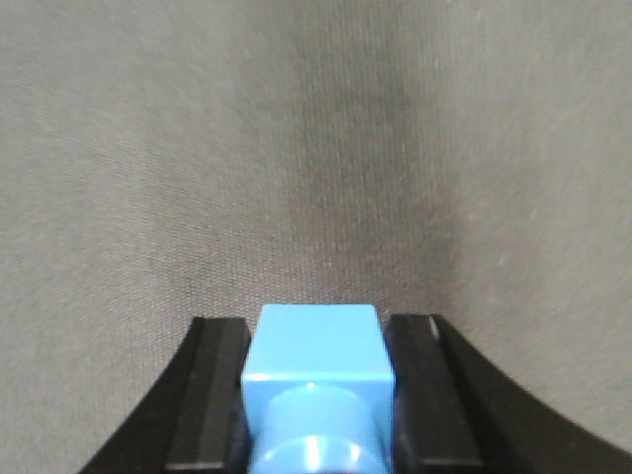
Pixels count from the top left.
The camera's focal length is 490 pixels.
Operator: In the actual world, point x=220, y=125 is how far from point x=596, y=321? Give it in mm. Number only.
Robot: 185
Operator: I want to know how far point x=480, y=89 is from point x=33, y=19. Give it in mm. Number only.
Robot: 205
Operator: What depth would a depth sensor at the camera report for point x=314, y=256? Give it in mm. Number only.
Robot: 218
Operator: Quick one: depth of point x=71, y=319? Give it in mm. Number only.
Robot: 230
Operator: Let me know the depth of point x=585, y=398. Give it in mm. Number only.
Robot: 211
